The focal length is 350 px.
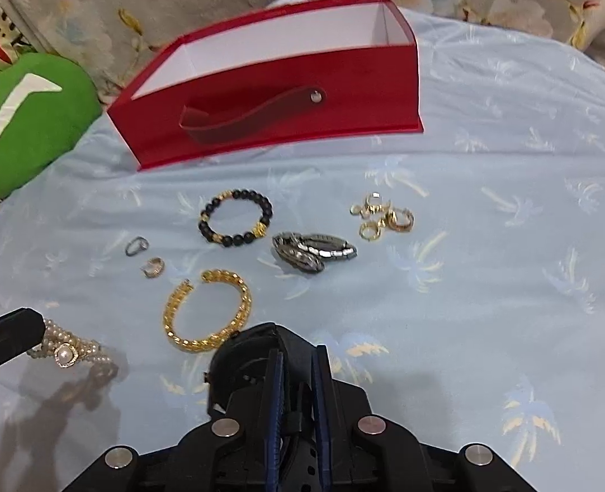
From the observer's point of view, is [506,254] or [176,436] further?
[506,254]

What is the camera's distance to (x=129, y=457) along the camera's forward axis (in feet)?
0.185

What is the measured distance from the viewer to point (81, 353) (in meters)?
0.154

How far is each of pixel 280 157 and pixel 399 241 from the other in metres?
0.157

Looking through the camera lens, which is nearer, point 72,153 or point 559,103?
point 559,103

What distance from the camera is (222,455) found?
6.3 centimetres

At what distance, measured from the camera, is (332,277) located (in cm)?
21.4

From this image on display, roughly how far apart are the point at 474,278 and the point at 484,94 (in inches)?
11.73

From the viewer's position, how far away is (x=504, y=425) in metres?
0.130

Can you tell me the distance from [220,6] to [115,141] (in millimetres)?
290

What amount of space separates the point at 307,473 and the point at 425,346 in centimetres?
10.1

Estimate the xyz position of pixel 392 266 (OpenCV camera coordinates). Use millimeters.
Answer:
(56, 12, 211)

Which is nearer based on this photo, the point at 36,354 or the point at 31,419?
the point at 36,354

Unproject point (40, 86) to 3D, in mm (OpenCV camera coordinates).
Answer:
(-520, -336, 493)

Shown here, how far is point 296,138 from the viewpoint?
34.0 cm

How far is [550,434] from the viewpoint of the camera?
0.390ft

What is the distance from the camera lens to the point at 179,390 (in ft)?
0.583
